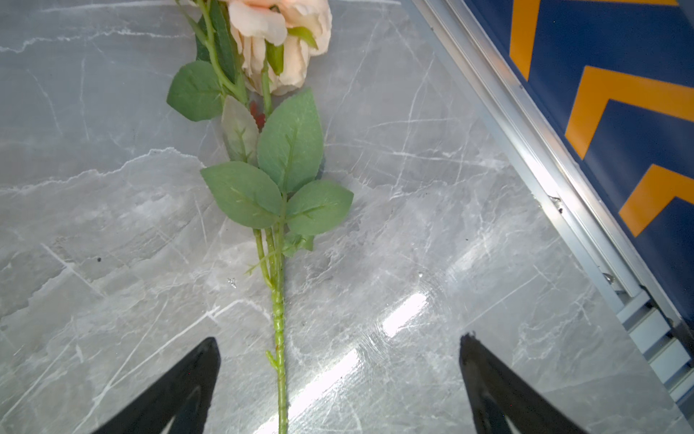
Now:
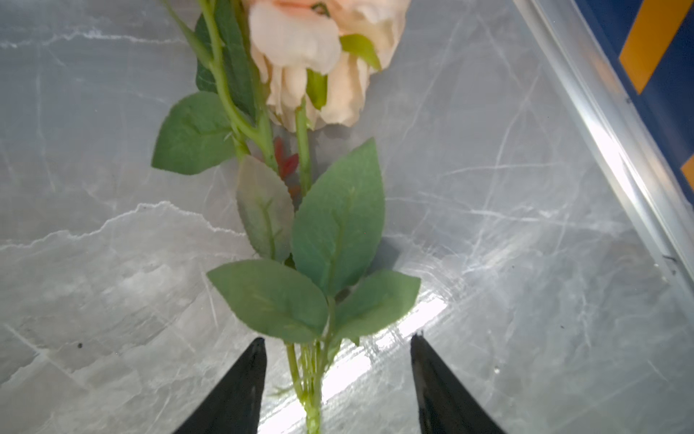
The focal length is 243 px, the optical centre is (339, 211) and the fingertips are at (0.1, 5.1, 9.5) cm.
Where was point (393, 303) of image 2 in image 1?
[332, 207]
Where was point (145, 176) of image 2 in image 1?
[156, 129]
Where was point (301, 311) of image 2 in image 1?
[264, 201]
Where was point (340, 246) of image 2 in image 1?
[291, 160]
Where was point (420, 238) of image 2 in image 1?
[357, 173]
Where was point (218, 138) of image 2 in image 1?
[210, 97]
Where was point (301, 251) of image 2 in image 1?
[265, 162]
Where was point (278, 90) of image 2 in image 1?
[249, 57]
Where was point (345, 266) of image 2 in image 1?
[295, 175]
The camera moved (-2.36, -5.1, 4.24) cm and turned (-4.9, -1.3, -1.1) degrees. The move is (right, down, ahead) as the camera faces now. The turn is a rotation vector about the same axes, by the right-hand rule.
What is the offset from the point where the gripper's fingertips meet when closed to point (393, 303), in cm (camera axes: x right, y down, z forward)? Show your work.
Match in image 1: (332, 207)
Lens distortion: small
With the camera's turn undone = (332, 207) rotated by (4.9, 1.3, 1.1) degrees = (338, 186)
Disparity in y = 186 − 303 = -117 px
Pixels from centre = 186 − 211 = -25 px
Depth = (focal length × move down − pixels from centre × move ahead) ÷ disparity = (243 × (-5.1) − (-25) × 4.24) ÷ (-117) = (-1239.3 − (-106)) ÷ (-117) = -1133.3 ÷ (-117) = 9.7 cm
Right of the camera ≈ 2.2 cm
Down from the camera ≈ 3.4 cm
Offset = (right, down, depth) − fingertips = (2.2, 3.4, 9.7) − (0.1, 5.1, 9.5) = (2.1, -1.7, 0.2) cm
Would closing now pinch that exact spot? maybe
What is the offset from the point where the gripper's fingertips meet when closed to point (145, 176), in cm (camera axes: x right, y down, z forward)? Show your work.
Match in image 1: (156, 129)
Lens distortion: small
With the camera's turn undone = (156, 129) rotated by (4.9, 1.3, 1.1) degrees = (160, 103)
Disparity in y = 103 − 176 = -73 px
Pixels from centre = 103 − 211 = -108 px
Depth = (focal length × move down − pixels from centre × move ahead) ÷ disparity = (243 × (-5.1) − (-108) × 4.24) ÷ (-73) = (-1239.3 − (-457.92)) ÷ (-73) = -781.38 ÷ (-73) = 10.7 cm
Right of the camera = (x − centre x) × depth ÷ focal length = (145 − 339) × 10.7 ÷ 243 = -8.5 cm
Down from the camera = (y − centre y) × depth ÷ focal length = (176 − 211) × 10.7 ÷ 243 = -1.5 cm
Offset = (right, down, depth) − fingertips = (-8.5, -1.5, 10.7) − (0.1, 5.1, 9.5) = (-8.6, -6.6, 1.2) cm
Would closing now pinch that exact spot? no
